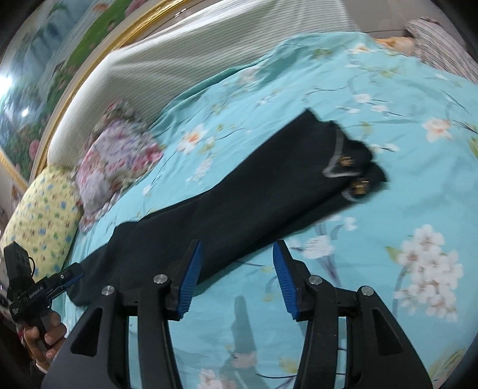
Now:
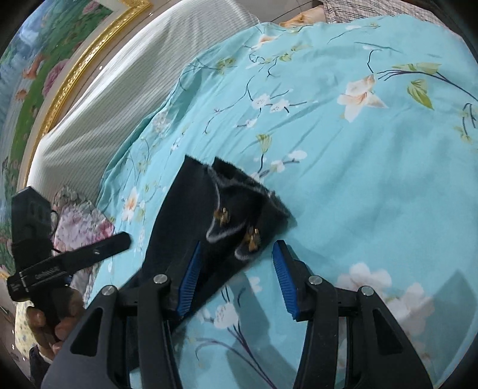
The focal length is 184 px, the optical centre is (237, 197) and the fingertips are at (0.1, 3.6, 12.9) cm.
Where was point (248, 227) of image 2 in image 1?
[357, 177]
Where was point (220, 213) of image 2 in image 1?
[343, 159]
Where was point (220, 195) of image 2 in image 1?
[343, 146]
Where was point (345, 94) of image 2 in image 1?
[428, 123]
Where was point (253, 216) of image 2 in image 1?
[363, 171]
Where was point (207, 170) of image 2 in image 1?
[333, 125]
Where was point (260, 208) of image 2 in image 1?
[368, 168]
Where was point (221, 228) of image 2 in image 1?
[341, 169]
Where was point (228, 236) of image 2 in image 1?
[346, 177]
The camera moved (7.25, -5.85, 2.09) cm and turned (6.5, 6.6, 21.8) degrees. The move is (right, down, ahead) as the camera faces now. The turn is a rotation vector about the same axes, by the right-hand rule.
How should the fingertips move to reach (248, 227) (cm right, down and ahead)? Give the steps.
In image 1: (357, 177)
Lens distortion: too large to triangulate
Depth: about 12.5 cm
Right of the camera = (x - centre x) * depth / focal length = (248 - 237) * 12.5 / 184 = 0.7 cm
Down from the camera = (y - centre y) * depth / focal length = (227 - 197) * 12.5 / 184 = 2.0 cm
From the fingertips = (right, down, depth) - fingertips = (0.7, 2.0, 12.5) - (0.1, 3.6, 12.9) = (0.6, -1.6, -0.4) cm
Between the fingers? maybe
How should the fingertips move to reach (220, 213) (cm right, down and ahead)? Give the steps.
In image 1: (343, 159)
Lens distortion: too large to triangulate
Depth: about 13.0 cm
Right of the camera = (x - centre x) * depth / focal length = (220 - 237) * 13.0 / 184 = -1.2 cm
Down from the camera = (y - centre y) * depth / focal length = (213 - 197) * 13.0 / 184 = 1.1 cm
From the fingertips = (right, down, depth) - fingertips = (-1.2, 1.1, 13.0) - (0.1, 3.6, 12.9) = (-1.3, -2.5, 0.1) cm
Between the fingers? no
